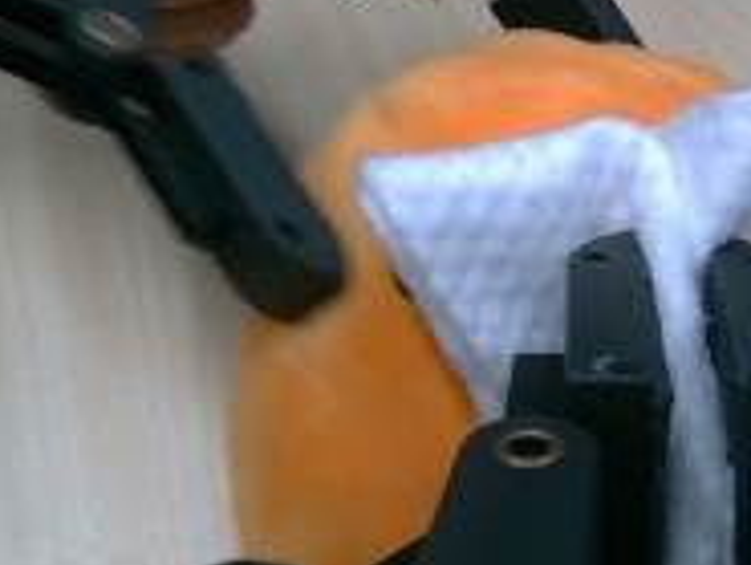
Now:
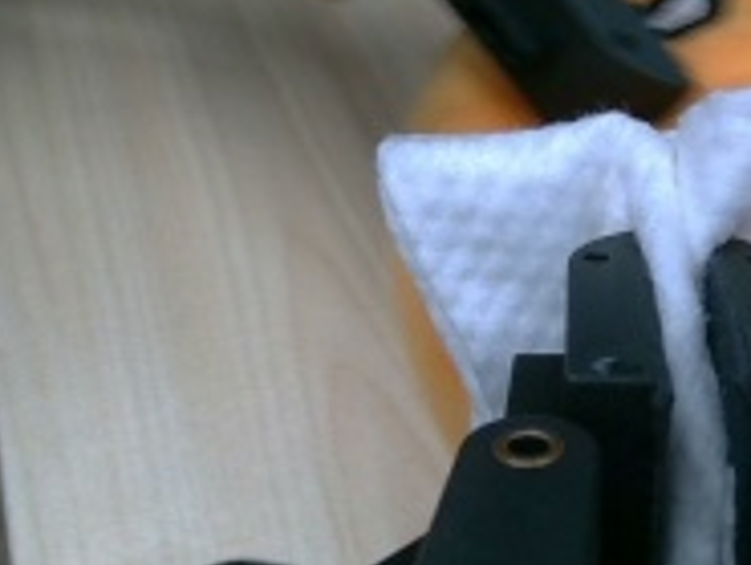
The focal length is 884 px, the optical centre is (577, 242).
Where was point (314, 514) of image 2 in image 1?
[204, 535]
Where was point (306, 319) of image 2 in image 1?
[209, 355]
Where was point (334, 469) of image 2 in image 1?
[226, 494]
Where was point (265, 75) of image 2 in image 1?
hidden
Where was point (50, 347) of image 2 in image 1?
out of view
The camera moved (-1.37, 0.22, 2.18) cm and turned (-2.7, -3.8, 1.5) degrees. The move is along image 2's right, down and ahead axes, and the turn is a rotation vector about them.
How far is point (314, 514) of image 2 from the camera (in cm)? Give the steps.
In image 1: (204, 535)
Lens distortion: small
Corrected for the turn = (204, 535) rotated by (2.7, 3.8, -1.5) degrees = (283, 491)
Shift in x = 283 - 314 = -31 px
Pixels from centre = 283 - 577 = -294 px
Depth = (focal length · move right - pixels from centre · move ahead) / shift = (884 · (-1.37) - (-294) · 2.18) / (-31) = (-1211.08 - (-640.92)) / (-31) = -570.16 / (-31) = 18.4 cm
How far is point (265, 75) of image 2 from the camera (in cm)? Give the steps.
In image 1: hidden, so can't triangulate
Depth by eye ≈ 25.4 cm
